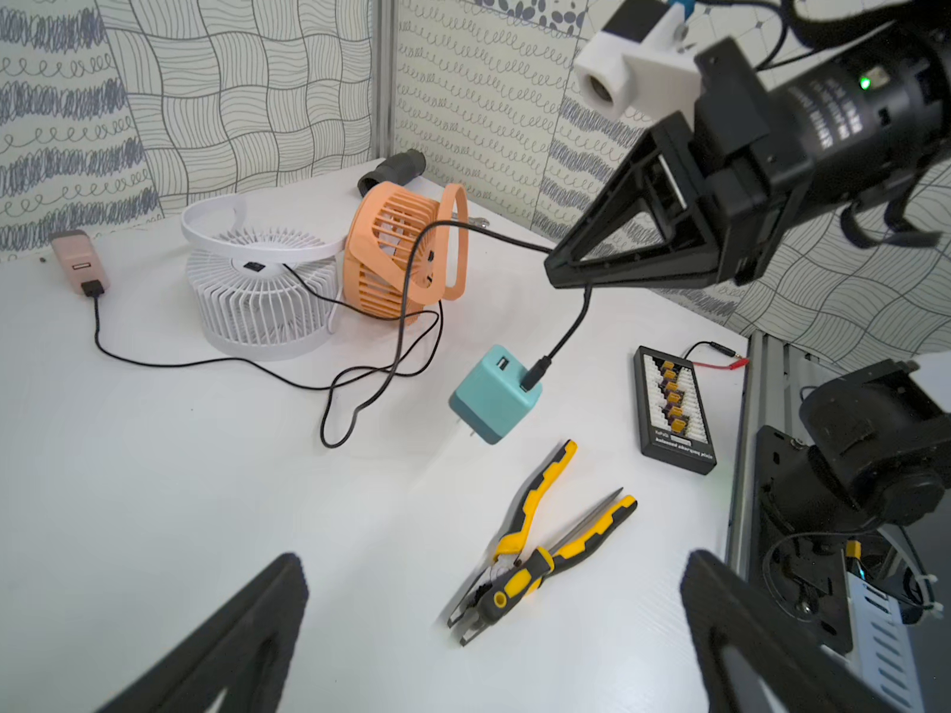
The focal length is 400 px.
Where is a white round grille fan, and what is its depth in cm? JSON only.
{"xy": [262, 318], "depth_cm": 35.4}
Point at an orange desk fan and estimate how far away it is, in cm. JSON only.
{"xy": [393, 214], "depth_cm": 37.8}
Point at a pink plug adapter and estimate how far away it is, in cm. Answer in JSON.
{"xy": [72, 246], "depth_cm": 37.6}
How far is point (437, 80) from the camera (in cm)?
68.6
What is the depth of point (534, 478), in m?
0.35
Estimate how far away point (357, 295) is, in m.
0.40
